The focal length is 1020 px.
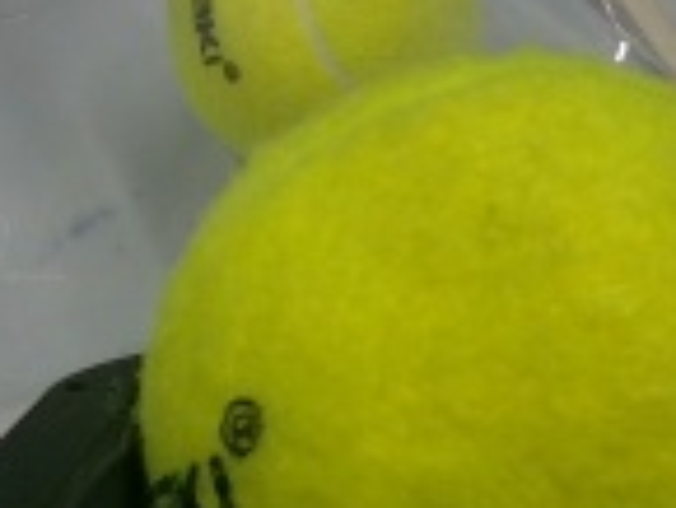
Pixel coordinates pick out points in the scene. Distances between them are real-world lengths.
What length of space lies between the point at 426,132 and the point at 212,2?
13.8cm

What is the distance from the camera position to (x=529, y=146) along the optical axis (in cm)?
7.1

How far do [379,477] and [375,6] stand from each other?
0.143m

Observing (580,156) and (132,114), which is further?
(132,114)

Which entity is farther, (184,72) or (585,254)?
(184,72)

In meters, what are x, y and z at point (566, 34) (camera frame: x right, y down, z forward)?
(0.062, -0.059, 0.277)

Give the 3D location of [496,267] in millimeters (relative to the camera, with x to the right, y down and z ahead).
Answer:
(11, 1, 68)

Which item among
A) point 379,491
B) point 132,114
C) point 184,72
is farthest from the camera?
point 132,114

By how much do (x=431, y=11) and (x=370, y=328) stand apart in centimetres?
14.1

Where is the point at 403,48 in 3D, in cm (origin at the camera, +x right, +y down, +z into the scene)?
(1.3, -3.9, 19.8)

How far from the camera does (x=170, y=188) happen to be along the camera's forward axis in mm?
242

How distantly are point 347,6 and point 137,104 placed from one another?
0.080 metres

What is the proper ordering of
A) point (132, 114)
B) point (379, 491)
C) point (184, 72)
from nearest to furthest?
point (379, 491) < point (184, 72) < point (132, 114)

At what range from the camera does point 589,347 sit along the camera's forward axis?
65mm

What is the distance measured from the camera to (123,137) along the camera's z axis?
25.1cm

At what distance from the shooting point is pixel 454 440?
0.215 feet

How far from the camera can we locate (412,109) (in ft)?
0.250

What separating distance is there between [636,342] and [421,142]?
2.1 centimetres

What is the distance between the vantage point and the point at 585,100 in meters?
0.073

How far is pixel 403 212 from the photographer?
7.2 centimetres

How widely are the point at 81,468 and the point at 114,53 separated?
0.672ft

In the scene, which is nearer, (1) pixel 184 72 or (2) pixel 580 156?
(2) pixel 580 156

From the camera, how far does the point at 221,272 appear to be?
78 mm
